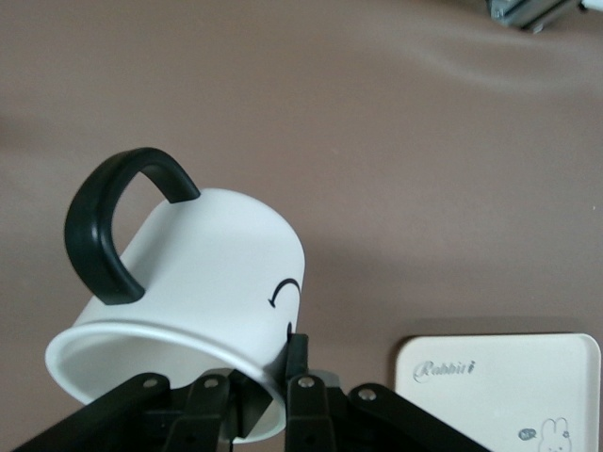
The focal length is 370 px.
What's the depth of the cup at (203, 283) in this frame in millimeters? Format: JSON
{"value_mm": 130}

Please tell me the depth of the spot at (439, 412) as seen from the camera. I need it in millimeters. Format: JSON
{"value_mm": 471}

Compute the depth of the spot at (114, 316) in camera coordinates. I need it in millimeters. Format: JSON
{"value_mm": 122}

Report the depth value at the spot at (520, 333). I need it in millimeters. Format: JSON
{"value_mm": 496}

